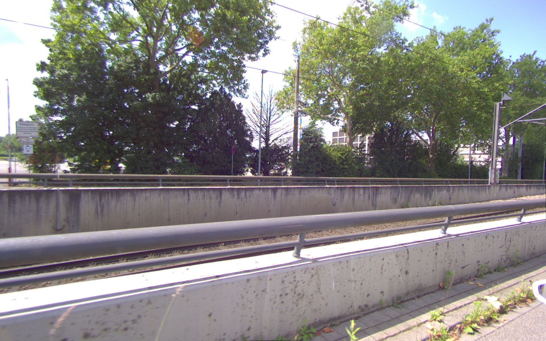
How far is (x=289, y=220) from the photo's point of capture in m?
11.2

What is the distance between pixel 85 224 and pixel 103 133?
12233 millimetres

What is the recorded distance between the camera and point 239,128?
2229cm

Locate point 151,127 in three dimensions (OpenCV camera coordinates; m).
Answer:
(-8.35, -2.91, 18.86)

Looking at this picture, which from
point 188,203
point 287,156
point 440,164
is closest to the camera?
point 188,203

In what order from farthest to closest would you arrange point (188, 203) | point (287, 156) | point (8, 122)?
1. point (287, 156)
2. point (8, 122)
3. point (188, 203)

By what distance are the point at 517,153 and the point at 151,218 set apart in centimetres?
5979

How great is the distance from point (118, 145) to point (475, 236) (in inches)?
857

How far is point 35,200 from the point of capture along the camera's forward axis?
24.6 feet

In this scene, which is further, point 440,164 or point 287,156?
point 440,164

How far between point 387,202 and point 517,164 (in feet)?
169

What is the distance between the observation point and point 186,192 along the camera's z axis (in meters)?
9.58

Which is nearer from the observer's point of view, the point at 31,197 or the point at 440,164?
the point at 31,197

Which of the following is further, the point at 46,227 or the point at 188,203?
the point at 188,203

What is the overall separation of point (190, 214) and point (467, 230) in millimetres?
7999

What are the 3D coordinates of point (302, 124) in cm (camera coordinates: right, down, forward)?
(233, -401, 2399)

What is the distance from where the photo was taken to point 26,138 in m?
15.1

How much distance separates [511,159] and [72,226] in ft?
200

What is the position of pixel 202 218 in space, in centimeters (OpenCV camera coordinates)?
(-256, 155, 984)

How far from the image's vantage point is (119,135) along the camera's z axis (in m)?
17.8

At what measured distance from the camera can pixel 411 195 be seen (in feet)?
53.5

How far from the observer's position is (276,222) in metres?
10.9

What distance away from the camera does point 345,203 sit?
13447 millimetres
